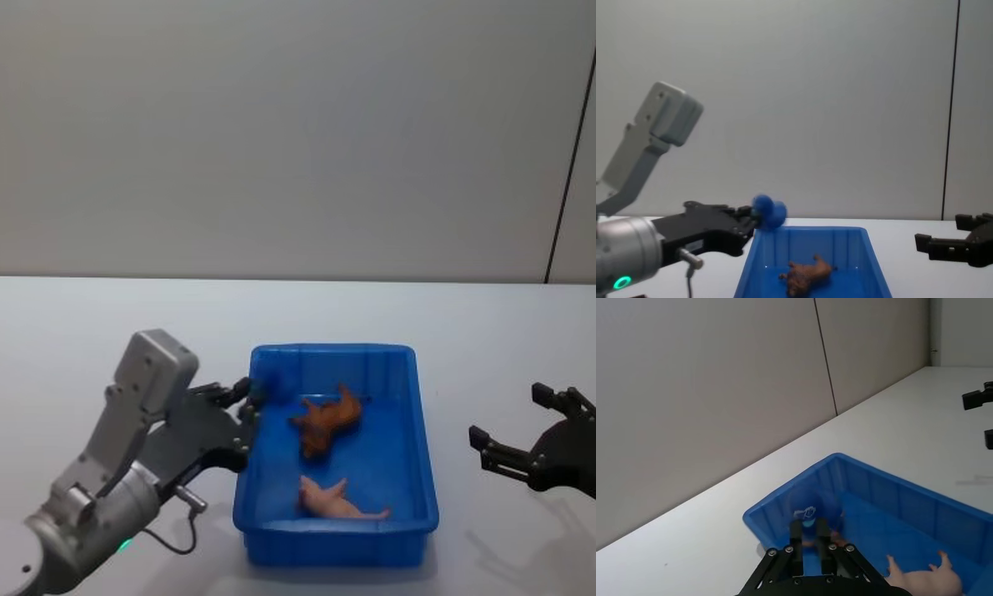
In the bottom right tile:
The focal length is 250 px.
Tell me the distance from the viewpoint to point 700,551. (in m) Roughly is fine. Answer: It's about 0.36 m away.
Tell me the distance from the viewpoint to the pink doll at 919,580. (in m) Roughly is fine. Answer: It's about 0.23 m away.
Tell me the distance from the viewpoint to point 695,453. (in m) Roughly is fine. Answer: It's about 0.48 m away.
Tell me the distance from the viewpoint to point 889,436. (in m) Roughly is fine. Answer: It's about 0.51 m away.
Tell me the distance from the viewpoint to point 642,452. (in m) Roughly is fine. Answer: It's about 0.43 m away.
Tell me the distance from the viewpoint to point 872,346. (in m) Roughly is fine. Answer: It's about 0.68 m away.
